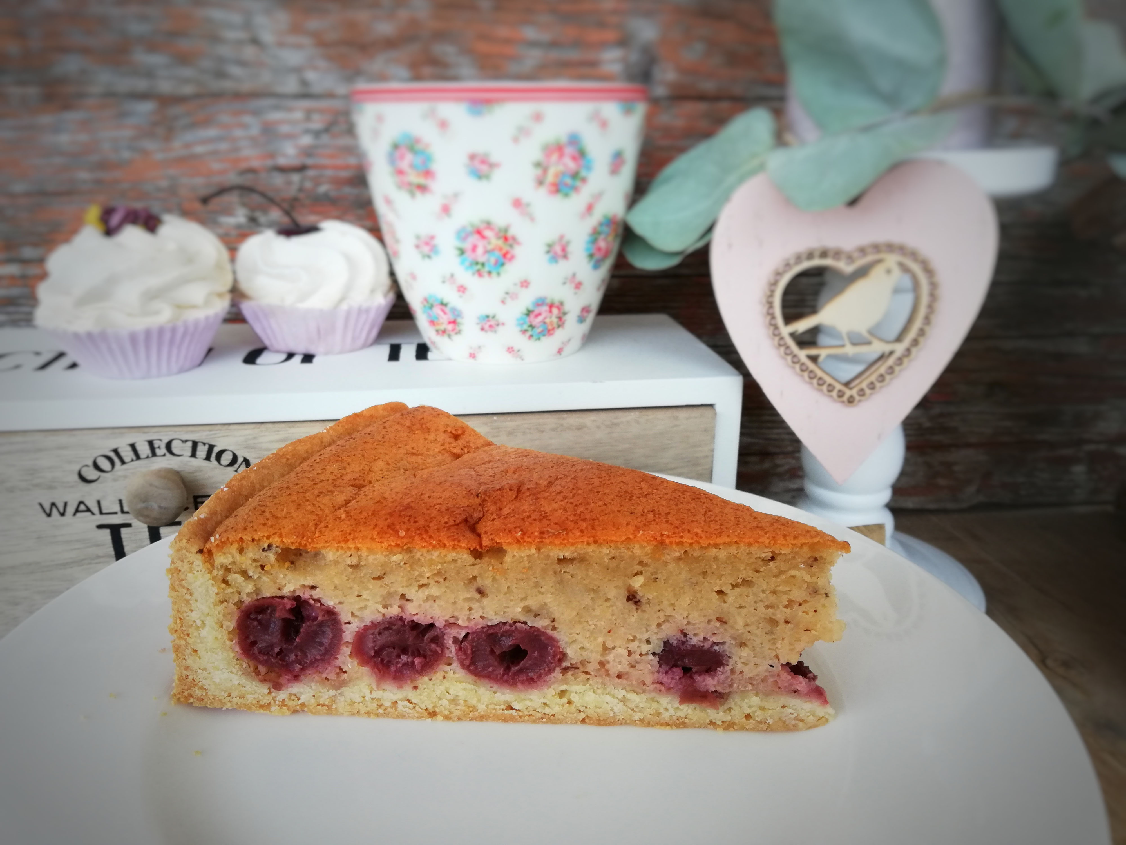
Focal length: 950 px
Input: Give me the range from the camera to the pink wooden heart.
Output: About 10.4 inches.
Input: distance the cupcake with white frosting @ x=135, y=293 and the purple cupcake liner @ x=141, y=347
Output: Around 0.8 inches, point to point.
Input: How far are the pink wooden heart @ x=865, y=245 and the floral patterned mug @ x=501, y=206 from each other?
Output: About 4.6 inches apart.
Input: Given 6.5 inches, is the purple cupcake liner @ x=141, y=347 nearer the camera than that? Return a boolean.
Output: false
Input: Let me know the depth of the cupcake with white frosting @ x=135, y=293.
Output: The camera is 12.5 inches from the cupcake with white frosting @ x=135, y=293.
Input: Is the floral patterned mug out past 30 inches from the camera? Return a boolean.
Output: false
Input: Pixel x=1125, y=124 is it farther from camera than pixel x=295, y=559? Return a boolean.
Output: false
